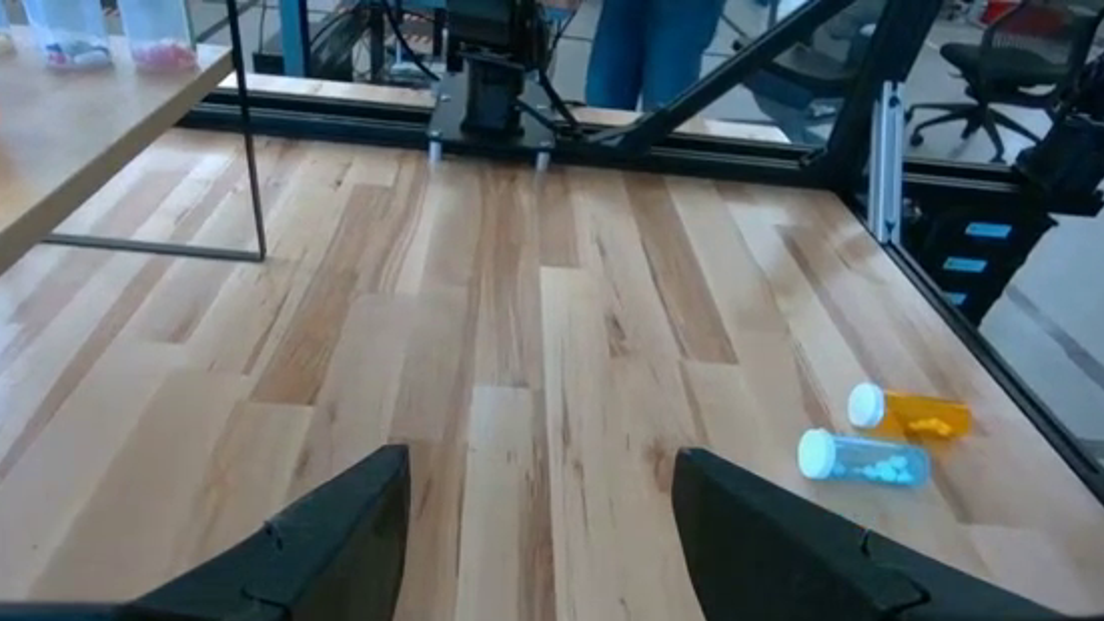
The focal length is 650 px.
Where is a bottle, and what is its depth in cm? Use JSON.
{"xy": [836, 457], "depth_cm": 34.2}
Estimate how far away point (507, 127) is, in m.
0.639
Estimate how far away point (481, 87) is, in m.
0.620
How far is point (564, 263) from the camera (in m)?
0.508
